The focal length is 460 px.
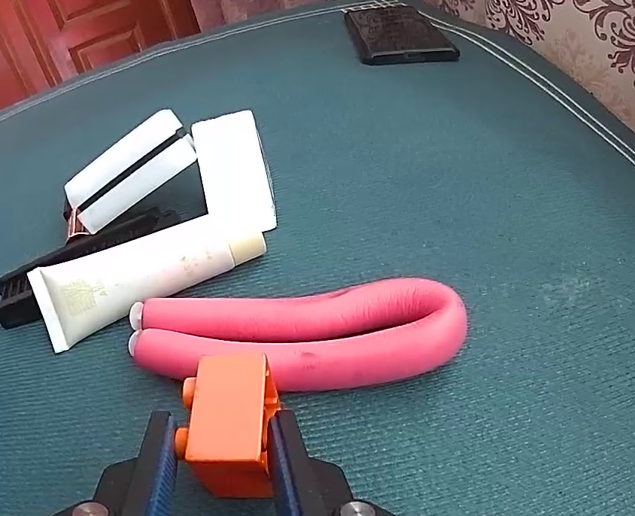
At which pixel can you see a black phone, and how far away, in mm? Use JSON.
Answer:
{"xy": [402, 34], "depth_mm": 361}

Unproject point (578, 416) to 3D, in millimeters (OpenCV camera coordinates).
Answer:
(88, 47, 127)

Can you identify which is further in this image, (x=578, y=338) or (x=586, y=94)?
(x=586, y=94)

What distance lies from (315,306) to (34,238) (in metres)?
0.186

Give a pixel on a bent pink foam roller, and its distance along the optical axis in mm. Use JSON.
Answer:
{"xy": [316, 332], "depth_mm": 151}

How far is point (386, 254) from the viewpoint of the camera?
18.7 cm

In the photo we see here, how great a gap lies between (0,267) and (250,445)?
0.681 ft

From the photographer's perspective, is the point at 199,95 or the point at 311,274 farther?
the point at 199,95

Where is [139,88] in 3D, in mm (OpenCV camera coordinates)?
(-157, -162, 387)

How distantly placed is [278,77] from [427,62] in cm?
11.7

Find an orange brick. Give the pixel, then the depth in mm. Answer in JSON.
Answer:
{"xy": [231, 433], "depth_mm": 106}

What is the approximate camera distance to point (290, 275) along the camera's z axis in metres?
0.185

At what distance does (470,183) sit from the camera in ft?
0.703

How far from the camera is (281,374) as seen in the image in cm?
13.9

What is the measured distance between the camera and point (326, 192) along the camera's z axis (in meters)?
0.222

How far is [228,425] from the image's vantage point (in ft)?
0.354

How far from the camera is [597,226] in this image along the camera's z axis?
0.186m

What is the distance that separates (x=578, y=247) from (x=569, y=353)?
0.056 meters

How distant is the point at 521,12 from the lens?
1.042ft

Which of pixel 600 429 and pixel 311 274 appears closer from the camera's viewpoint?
pixel 600 429
